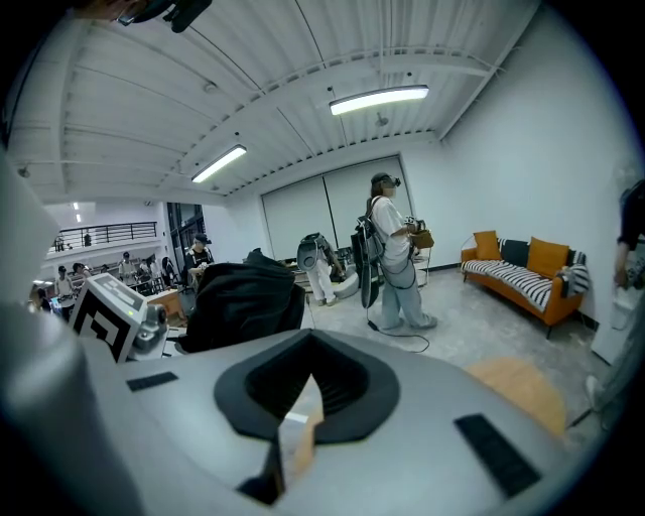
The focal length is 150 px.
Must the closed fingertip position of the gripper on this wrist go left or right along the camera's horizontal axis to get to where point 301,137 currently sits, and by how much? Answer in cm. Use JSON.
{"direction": "left", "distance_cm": 24.2}

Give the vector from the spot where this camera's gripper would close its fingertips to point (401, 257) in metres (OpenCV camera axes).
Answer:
(0.686, -0.060, 1.031)

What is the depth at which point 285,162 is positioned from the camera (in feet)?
9.235

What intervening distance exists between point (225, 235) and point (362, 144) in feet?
13.340

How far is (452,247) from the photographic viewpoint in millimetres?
2369

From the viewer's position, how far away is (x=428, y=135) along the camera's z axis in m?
2.114

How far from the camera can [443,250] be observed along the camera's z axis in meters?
2.441

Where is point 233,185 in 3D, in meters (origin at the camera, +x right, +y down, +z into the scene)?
(-2.013, -1.743, 3.200)

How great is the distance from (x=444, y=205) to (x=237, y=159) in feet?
12.707

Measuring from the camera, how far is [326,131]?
80.22 inches

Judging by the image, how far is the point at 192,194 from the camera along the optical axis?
267.2 cm

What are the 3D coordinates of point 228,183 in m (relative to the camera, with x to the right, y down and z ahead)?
(-2.031, -1.705, 3.004)

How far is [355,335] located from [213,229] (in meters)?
4.654

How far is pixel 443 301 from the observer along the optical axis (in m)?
1.552

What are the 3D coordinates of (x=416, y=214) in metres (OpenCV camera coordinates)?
(1.876, -0.836, 2.526)

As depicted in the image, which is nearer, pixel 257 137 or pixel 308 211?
pixel 257 137

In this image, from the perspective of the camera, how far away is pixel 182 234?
4.928 metres

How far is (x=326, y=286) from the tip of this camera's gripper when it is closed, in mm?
2171

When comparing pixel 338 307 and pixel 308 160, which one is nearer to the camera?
pixel 338 307

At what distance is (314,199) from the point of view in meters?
3.204

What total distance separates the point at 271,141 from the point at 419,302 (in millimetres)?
2922

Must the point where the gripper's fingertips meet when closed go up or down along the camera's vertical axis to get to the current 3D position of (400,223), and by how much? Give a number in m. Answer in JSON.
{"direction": "up", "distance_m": 0.332}

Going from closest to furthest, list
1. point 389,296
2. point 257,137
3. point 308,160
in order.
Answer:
point 389,296, point 257,137, point 308,160

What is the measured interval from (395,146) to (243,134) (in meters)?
2.685

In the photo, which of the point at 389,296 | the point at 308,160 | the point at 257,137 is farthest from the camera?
the point at 308,160

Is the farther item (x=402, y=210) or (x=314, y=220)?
(x=314, y=220)

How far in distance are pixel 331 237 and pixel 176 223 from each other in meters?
6.376
